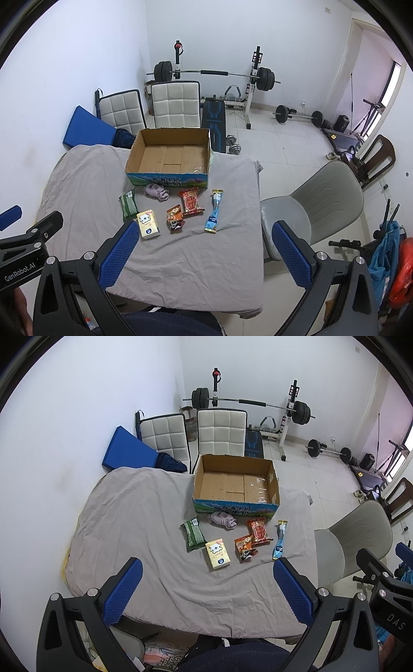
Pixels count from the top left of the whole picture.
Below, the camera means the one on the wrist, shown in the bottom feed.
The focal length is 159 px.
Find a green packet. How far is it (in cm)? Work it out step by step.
Position in the image: (193, 535)
Edges: (188, 520), (198, 549)
Size in pixels = sqrt((198 - 188)**2 + (549 - 520)**2) = 31 px
True size ~ 10.8 cm
Depth = focal length * true size / size in pixels = 159 * 10.8 / 31 = 55.4 cm
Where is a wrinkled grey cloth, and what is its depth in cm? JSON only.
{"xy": [134, 522], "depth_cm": 59.9}
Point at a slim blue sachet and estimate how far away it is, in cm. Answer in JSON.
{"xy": [280, 540], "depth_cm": 54.5}
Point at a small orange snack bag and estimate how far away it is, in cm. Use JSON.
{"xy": [245, 547], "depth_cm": 53.9}
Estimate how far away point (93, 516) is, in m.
0.602
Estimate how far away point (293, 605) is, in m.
0.078
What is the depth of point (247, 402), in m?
1.470
